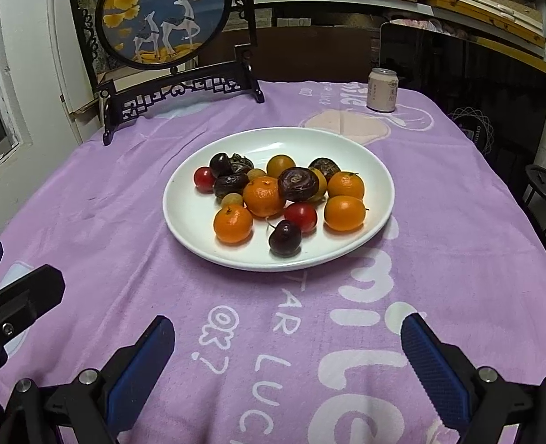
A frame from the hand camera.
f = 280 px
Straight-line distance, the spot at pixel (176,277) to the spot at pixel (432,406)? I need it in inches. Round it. 10
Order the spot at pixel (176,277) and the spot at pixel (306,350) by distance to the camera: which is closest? spot at pixel (306,350)
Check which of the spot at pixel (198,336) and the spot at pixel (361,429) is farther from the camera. spot at pixel (198,336)
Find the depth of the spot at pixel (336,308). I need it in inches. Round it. 8
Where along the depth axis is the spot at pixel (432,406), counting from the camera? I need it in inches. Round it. 5
